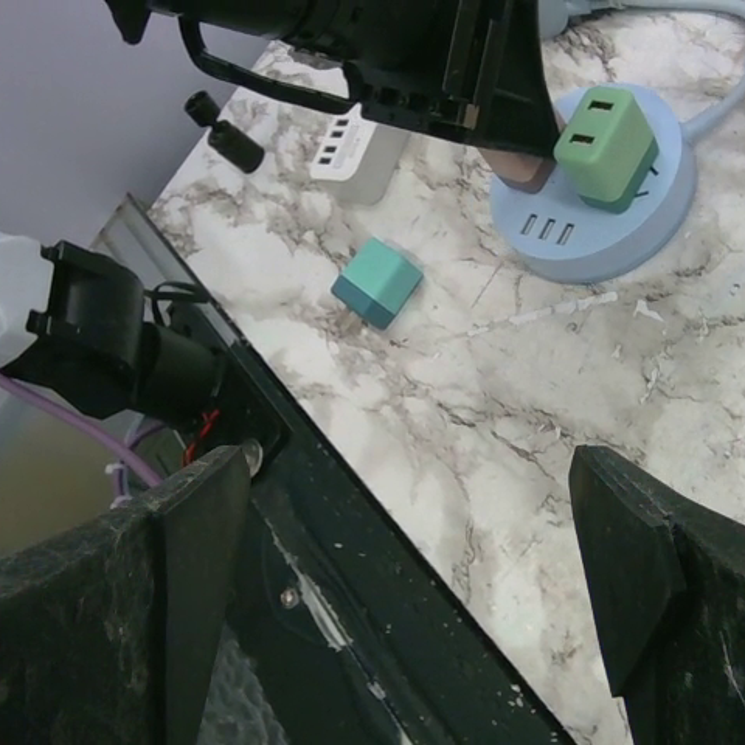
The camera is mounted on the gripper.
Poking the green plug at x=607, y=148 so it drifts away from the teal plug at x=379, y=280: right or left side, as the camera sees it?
left
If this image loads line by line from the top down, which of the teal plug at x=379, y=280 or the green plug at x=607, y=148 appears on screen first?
the green plug
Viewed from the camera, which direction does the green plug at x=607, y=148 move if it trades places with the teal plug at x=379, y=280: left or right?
left
